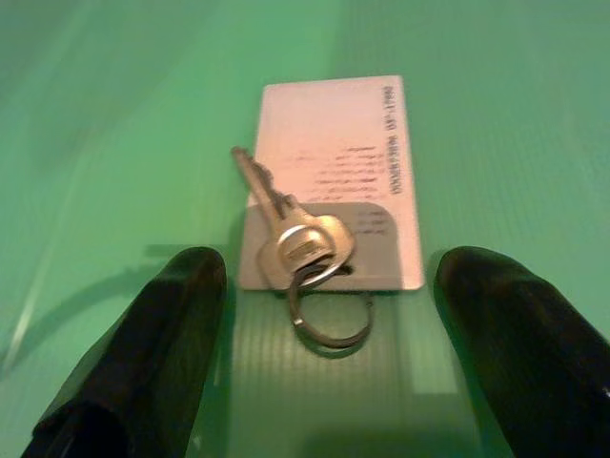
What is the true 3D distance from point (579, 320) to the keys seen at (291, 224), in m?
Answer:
0.067 metres
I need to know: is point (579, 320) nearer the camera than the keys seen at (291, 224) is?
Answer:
yes
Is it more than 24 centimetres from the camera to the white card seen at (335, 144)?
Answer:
no
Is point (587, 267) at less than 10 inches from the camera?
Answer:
yes
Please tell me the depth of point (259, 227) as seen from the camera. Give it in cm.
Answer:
11.1 centimetres
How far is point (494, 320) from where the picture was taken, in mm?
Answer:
76 millimetres
